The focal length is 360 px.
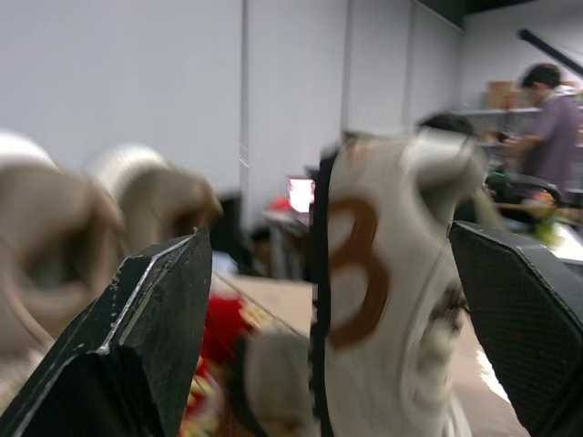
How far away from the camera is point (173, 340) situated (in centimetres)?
7.1

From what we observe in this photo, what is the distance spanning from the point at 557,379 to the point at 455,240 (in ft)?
0.150

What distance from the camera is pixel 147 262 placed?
73 millimetres

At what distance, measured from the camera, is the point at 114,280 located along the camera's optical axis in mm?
68

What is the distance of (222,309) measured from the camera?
0.266 m

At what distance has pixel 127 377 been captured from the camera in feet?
0.190

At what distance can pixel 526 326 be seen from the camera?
0.069 meters

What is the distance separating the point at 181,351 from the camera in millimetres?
76

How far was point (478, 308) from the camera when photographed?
0.088 metres

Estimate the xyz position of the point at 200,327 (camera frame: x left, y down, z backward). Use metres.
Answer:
(0.025, 0.029, -0.094)

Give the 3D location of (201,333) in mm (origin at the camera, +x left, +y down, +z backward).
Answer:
(24, 30, -93)

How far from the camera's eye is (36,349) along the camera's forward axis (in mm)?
181

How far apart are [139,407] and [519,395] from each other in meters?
0.073

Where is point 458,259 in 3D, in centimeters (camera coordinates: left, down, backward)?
(-4.6, 1.2, -10.0)

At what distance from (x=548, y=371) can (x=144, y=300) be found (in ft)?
0.241

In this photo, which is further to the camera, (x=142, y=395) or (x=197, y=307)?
(x=197, y=307)

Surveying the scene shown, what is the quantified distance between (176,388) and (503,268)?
73mm
